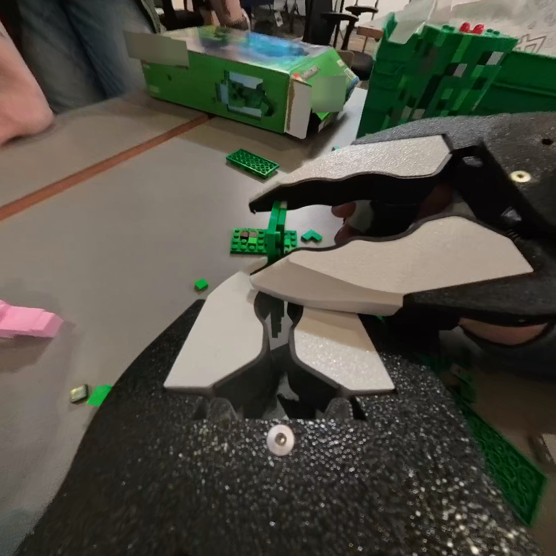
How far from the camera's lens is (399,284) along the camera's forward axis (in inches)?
2.99

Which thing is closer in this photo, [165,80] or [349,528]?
[349,528]

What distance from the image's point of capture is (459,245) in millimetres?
79

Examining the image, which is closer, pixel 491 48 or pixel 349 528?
pixel 349 528

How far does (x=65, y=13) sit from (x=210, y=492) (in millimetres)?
925

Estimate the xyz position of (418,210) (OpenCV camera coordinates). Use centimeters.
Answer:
(7.2, -3.5, 12.0)

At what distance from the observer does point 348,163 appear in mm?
105

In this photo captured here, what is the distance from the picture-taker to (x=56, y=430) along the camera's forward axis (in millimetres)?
131

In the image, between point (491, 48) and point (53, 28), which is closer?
point (491, 48)

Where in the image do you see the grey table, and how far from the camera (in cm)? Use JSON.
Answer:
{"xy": [135, 240], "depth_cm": 21.8}

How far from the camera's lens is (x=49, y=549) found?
3.9cm

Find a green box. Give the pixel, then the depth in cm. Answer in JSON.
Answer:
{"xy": [240, 87], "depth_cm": 34.6}

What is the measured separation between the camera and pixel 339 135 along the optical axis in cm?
39.1

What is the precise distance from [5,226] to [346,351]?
315 millimetres

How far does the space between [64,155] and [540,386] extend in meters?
0.53

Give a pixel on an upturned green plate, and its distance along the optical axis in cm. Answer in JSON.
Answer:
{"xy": [252, 164], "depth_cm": 30.3}

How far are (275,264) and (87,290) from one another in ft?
0.58

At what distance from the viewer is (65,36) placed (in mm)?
535

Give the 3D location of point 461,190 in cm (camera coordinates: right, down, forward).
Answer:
(8.3, -3.9, 10.6)

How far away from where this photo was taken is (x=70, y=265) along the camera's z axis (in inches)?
7.72

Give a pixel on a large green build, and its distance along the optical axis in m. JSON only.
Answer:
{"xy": [436, 75], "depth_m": 0.193}
